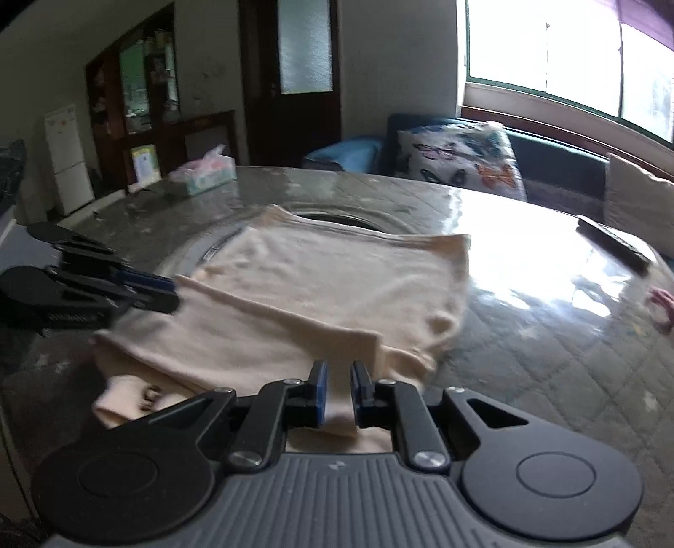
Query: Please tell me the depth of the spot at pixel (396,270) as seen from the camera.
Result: 32 cm
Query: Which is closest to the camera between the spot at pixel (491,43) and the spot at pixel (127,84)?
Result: The spot at pixel (491,43)
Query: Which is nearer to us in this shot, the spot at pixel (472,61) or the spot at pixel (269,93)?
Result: The spot at pixel (472,61)
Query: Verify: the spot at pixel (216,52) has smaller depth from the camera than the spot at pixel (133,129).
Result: Yes
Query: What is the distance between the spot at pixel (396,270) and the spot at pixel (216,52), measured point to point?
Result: 283 cm
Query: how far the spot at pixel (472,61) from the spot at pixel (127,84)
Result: 452 cm
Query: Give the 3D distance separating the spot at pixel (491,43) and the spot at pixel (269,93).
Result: 196 cm
